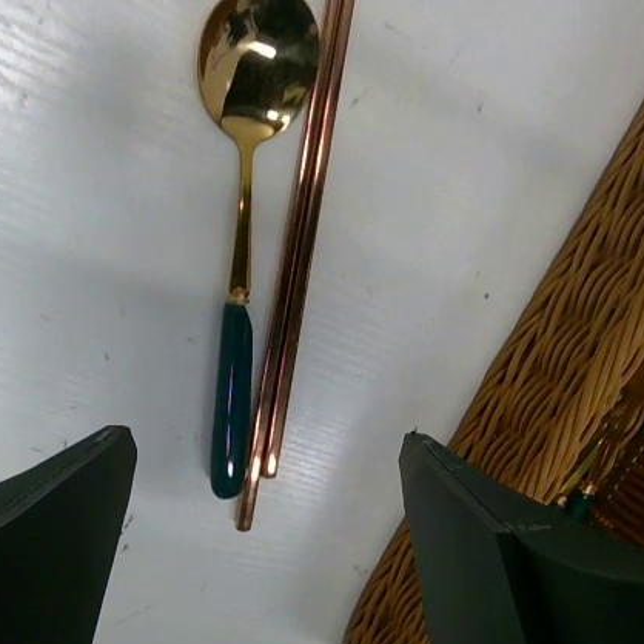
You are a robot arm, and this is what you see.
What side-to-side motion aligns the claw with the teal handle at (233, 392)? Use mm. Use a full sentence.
Centering the tool tip on the teal handle at (233, 392) calls for a sideways translation of 15 millimeters left.
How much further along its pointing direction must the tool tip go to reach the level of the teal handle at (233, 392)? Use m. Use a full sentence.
Ignoring sideways offset, the teal handle at (233, 392) is ahead of the fingertips along the gripper's axis by 0.059 meters.
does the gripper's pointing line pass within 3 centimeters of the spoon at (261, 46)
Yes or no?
no
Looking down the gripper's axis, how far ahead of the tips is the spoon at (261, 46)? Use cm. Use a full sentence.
Moving straight along its axis, the tool tip reaches the level of the spoon at (261, 46) after 9.7 centimeters.
